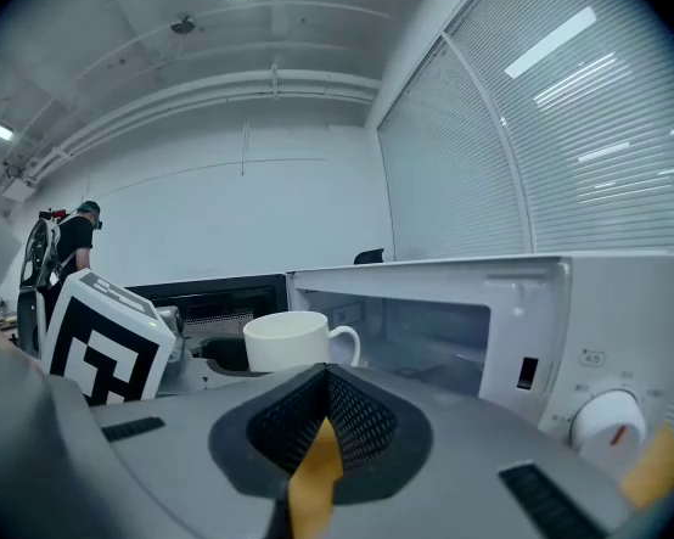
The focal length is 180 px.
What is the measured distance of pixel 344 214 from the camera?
1.889 meters

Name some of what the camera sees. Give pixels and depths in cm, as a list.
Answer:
- cup [288,341]: 14.0 cm

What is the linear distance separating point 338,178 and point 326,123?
0.790 metres

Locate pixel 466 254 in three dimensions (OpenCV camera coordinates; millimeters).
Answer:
(758, -92, 964)

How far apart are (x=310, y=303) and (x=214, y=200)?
1917 mm

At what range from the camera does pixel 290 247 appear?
176.8 centimetres

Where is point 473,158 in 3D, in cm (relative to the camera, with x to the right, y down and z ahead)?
(74.2, -60.2, 79.5)

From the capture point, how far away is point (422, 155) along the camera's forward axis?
1183 millimetres

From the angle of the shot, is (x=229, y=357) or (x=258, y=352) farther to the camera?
(x=229, y=357)

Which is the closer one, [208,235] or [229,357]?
[229,357]

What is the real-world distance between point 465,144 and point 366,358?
120.4cm

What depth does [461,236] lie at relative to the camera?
3.238 feet

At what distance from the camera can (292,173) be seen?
1.809 metres

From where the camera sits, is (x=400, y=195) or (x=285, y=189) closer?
(x=400, y=195)

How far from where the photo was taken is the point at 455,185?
3.163 ft

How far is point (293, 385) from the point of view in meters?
0.076

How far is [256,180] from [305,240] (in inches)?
32.84

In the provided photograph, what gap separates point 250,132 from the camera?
5.620 feet
